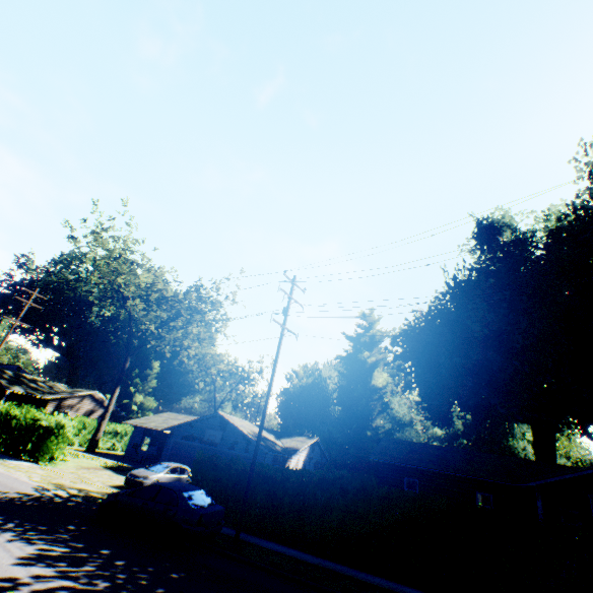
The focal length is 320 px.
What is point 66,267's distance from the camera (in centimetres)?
7114

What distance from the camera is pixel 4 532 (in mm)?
9902

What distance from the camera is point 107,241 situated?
123 ft

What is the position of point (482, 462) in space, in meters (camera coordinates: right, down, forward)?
(15.05, 13.36, 26.10)

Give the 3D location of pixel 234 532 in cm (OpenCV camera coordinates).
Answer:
(-266, 1022, 1448)

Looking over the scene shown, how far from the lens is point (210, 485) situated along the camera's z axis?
16817 millimetres

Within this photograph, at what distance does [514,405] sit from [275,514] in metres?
20.7

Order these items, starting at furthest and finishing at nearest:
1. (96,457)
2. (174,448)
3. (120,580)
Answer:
(96,457)
(174,448)
(120,580)

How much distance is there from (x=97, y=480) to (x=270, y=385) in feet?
47.3

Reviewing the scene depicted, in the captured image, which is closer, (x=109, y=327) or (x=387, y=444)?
(x=387, y=444)

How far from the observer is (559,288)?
76.0ft

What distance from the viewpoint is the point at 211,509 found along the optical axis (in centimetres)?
1225

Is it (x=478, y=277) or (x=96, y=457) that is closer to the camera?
(x=478, y=277)

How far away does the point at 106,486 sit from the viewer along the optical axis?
19.5 meters

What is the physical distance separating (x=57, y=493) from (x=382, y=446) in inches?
933

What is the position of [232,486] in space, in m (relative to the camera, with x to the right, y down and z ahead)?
(-3.13, 9.37, 16.40)

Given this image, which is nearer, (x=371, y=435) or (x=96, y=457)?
(x=96, y=457)

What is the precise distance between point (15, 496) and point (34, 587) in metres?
8.99

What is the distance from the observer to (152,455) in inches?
1388

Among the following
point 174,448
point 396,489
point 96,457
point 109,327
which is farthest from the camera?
point 109,327

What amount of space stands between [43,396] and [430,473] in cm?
4441

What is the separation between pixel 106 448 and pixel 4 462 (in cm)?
2516

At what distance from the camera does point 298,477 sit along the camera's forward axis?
15619 millimetres
